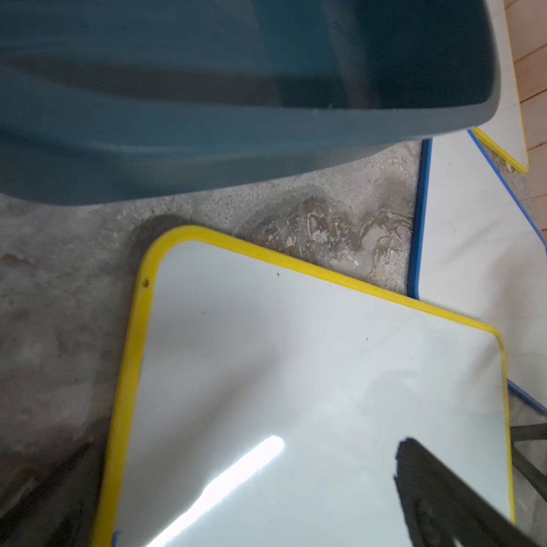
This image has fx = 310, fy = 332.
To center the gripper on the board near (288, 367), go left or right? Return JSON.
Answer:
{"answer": "right"}
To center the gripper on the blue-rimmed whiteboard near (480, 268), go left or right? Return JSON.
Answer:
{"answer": "right"}
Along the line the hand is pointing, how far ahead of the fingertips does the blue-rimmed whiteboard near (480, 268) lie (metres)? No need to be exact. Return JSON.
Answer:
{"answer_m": 0.19}
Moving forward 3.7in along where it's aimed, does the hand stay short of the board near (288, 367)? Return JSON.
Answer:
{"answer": false}
